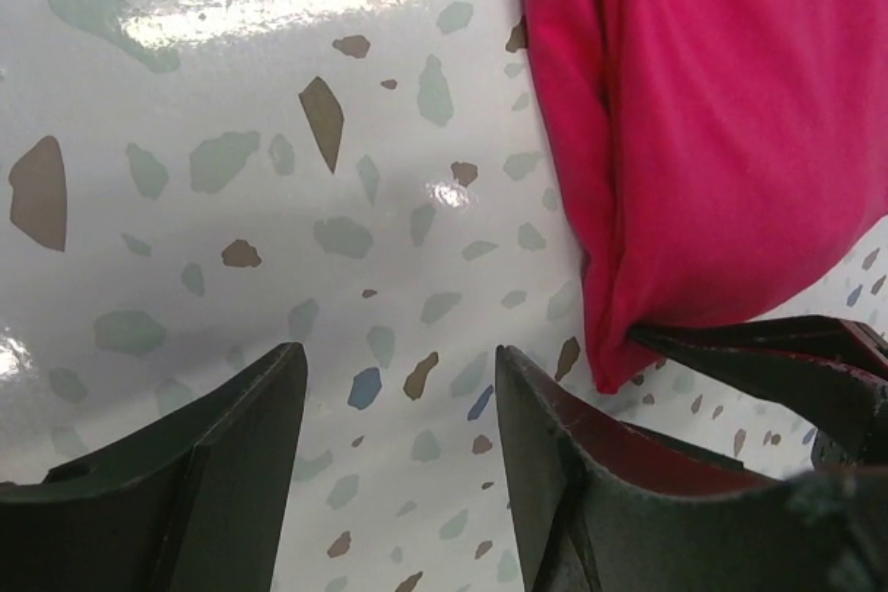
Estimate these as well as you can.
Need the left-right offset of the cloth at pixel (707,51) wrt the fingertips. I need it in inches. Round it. right by 4 in
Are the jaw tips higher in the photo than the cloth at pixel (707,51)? no
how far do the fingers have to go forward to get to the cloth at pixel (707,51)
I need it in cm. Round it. ~11 cm
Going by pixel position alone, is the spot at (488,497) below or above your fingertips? below
